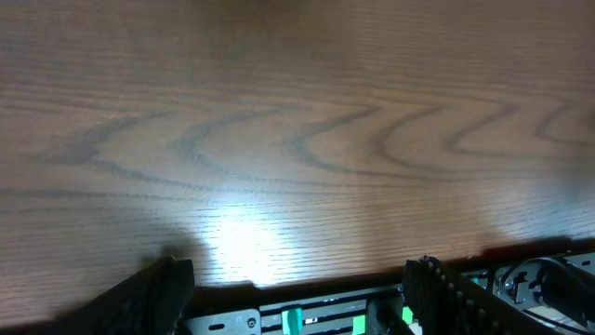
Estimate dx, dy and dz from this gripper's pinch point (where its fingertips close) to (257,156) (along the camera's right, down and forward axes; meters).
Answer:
(-0.043, -0.046, 0.219)

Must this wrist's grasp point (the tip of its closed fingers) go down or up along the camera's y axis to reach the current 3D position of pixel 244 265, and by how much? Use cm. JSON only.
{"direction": "down", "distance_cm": 7.4}

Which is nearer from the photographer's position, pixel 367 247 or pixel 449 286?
pixel 449 286

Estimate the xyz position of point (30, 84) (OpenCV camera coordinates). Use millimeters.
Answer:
(-231, -72, 256)

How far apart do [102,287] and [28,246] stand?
75mm

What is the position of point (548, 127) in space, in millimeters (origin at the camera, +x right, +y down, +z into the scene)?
(334, -55, 400)

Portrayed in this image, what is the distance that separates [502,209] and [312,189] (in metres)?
0.272

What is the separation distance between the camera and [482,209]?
0.398m

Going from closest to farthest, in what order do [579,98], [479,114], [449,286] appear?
[449,286] < [479,114] < [579,98]

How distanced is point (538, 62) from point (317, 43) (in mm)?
293

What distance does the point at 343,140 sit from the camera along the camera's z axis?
33.3 cm

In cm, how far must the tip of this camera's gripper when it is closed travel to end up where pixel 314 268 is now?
27.2

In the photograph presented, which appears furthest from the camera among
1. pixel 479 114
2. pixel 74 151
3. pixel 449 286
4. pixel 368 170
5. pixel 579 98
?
pixel 579 98

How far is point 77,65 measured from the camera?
0.262 m

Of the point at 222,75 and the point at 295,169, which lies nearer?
the point at 222,75

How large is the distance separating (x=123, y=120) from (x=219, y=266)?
0.176 m

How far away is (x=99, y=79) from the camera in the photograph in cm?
26.8

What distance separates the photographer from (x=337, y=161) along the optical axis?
1.102 feet

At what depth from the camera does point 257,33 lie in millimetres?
293

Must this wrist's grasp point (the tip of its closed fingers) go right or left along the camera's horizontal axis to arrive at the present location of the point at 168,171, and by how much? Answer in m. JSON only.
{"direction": "left", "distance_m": 0.128}

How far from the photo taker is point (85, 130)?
27.2cm

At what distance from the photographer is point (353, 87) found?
32.5 centimetres

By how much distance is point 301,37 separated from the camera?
30.3 centimetres

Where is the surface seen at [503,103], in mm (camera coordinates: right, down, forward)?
(256, -81, 376)

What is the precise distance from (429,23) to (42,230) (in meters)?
0.445

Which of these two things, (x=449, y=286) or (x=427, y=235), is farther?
(x=427, y=235)

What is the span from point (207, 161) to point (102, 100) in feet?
0.351
